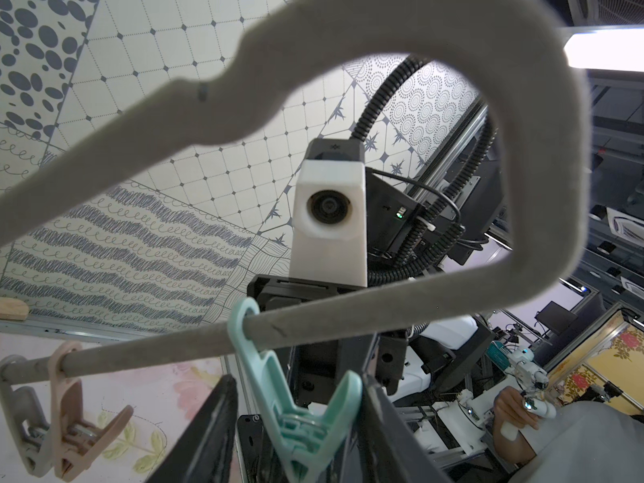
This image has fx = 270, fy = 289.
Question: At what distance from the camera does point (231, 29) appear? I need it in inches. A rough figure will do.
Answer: Approx. 15 inches.

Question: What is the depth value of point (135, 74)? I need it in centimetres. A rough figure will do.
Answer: Approx. 35 centimetres.

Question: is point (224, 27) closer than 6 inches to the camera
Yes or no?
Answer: No.

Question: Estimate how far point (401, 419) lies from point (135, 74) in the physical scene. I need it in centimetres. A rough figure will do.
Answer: Approx. 47 centimetres.

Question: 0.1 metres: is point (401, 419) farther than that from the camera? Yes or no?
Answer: No.

